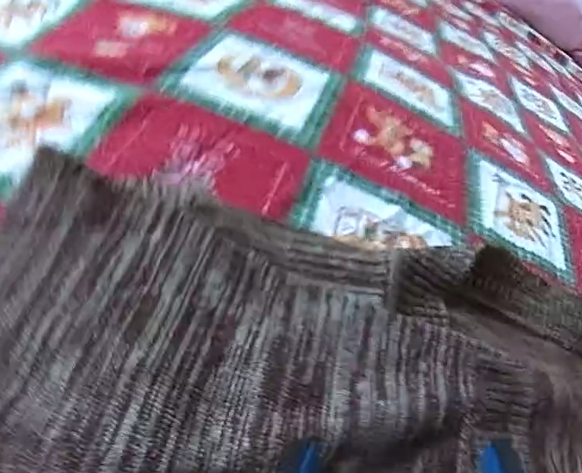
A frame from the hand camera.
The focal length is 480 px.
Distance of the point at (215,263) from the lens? 17 centimetres.
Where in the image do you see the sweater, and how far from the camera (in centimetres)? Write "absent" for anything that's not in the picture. (223,394), 14 centimetres
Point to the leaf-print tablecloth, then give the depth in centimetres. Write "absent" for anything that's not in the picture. absent
